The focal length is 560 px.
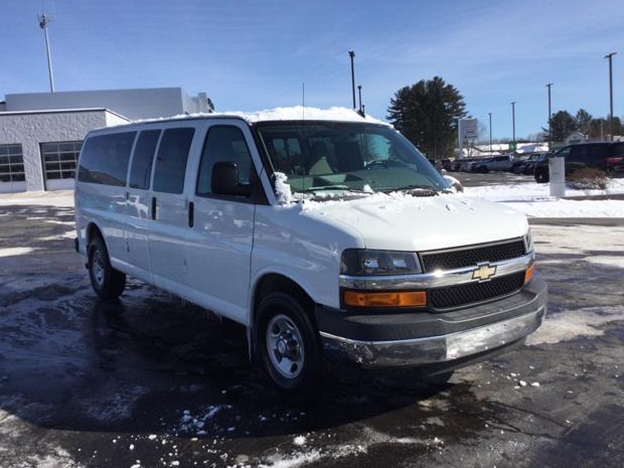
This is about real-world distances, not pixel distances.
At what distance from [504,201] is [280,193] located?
687 inches

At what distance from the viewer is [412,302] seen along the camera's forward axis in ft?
11.3

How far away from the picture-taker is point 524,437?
3.57 meters

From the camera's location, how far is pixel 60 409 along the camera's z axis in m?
4.10

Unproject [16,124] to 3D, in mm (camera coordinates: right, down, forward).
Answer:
(-18249, -6779, 34530)

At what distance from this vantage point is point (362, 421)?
3.81m

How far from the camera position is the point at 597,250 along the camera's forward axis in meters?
10.1

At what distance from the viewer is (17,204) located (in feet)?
85.9

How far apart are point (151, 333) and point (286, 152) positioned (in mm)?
2717

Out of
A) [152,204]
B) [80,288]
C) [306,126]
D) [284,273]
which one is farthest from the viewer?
[80,288]

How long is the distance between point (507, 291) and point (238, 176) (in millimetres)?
2160

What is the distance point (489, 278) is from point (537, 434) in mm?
1043

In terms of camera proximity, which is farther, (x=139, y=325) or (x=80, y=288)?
(x=80, y=288)

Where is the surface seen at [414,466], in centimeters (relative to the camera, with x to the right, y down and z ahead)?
(59, 135, 324)

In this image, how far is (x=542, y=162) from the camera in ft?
94.3

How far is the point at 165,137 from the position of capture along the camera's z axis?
5.49 meters

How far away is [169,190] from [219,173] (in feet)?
4.35

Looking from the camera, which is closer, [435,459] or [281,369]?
[435,459]

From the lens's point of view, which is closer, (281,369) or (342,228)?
(342,228)

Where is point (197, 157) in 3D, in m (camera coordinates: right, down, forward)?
(-1.00, -0.67, 4.87)

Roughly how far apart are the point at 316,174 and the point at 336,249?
40.4 inches

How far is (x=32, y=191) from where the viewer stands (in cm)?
3484

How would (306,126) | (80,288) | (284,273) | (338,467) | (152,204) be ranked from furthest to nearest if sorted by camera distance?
1. (80,288)
2. (152,204)
3. (306,126)
4. (284,273)
5. (338,467)
